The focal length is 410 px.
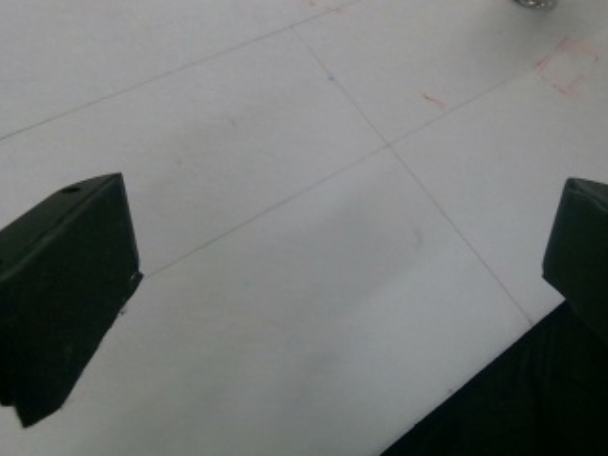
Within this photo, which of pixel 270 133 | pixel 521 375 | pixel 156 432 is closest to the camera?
pixel 156 432

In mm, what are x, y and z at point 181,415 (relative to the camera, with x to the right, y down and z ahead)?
(-45, 69, 153)

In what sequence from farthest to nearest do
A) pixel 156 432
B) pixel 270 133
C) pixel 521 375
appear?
pixel 270 133, pixel 521 375, pixel 156 432

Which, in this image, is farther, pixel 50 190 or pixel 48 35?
pixel 48 35

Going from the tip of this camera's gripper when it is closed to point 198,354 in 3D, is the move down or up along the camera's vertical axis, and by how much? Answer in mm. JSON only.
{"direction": "down", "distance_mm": 54}

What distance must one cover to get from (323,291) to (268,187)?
2.17 inches

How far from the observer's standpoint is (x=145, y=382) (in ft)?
0.510

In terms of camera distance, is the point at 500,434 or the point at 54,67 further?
the point at 54,67

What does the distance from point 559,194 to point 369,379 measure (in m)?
0.139

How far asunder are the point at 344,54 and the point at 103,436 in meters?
0.212

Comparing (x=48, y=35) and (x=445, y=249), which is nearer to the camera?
(x=445, y=249)

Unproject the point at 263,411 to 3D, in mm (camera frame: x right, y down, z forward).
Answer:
(-15, 69, 156)

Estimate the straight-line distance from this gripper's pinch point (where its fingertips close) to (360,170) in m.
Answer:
0.099

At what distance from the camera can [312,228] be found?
187mm

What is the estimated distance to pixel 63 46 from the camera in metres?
0.213

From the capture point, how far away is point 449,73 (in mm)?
233

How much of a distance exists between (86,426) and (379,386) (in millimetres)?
109

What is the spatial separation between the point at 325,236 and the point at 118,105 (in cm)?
12.0

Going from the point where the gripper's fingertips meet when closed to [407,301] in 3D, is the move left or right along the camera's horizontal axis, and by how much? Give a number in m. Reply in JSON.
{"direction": "right", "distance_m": 0.037}

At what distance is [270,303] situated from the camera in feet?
0.565

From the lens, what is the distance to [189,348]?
0.162 meters

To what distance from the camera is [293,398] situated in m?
0.159

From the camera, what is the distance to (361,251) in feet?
0.607

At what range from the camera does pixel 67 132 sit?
0.637 feet

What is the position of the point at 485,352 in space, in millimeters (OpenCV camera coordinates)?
(77, 53, 173)

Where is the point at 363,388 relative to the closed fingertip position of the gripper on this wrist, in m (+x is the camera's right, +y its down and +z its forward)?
(0.016, 0.068, 0.055)

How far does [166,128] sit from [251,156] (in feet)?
0.143
